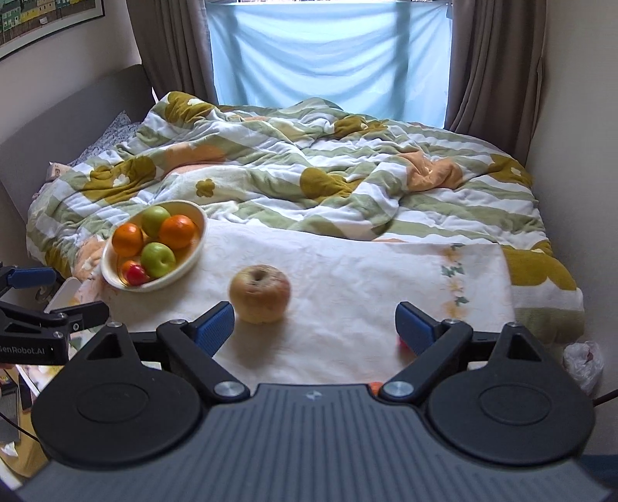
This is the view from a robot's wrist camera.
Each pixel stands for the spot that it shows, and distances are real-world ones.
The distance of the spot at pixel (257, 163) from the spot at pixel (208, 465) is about 95 cm.
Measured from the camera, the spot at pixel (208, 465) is 3 cm away.
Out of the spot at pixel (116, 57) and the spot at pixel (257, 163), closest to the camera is the spot at pixel (257, 163).
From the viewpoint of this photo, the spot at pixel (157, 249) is 35 cm away.
